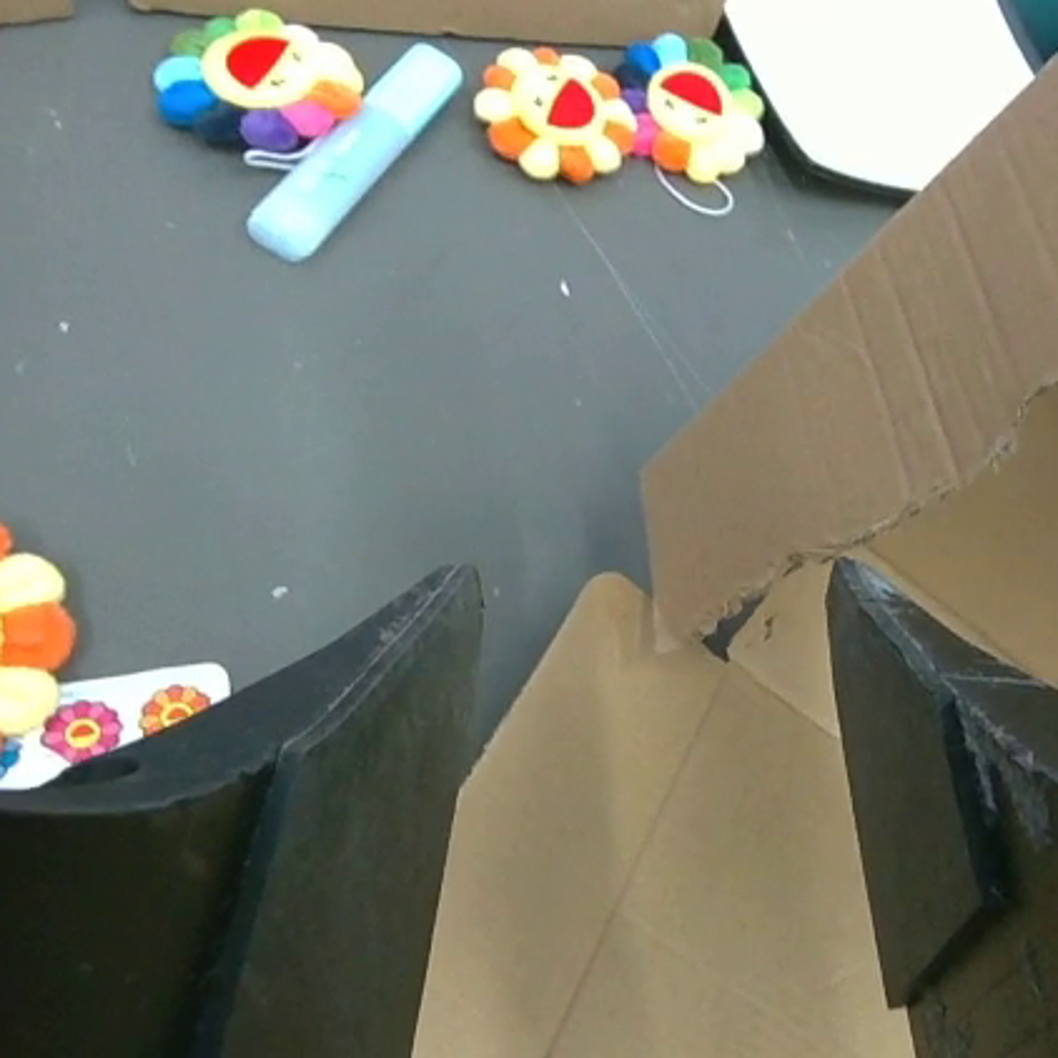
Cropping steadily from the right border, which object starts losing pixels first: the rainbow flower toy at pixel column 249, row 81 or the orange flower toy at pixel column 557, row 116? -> the orange flower toy
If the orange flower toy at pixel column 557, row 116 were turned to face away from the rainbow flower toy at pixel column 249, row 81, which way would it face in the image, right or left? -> right
